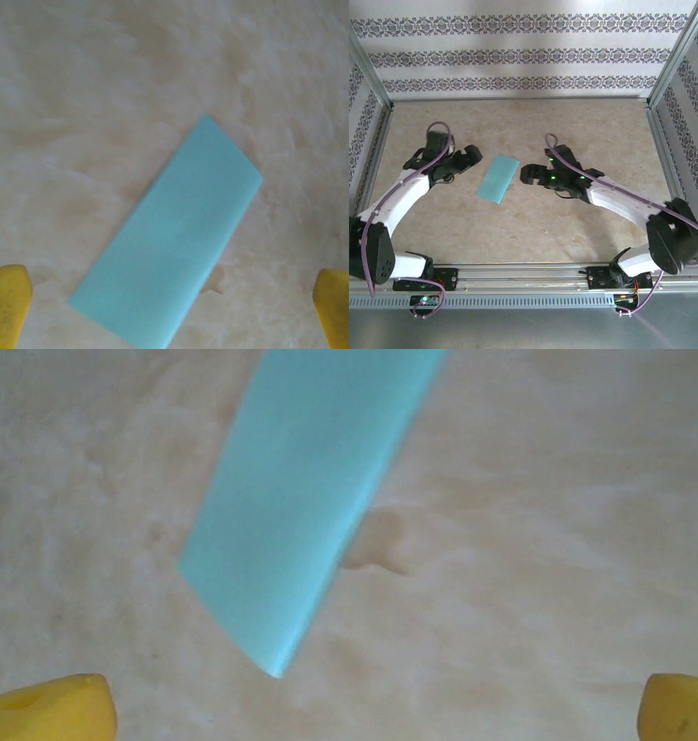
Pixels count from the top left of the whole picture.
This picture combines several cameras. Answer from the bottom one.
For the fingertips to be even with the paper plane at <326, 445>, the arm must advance 6.6 inches.
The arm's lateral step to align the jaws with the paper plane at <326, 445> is 0.9 inches to the left.
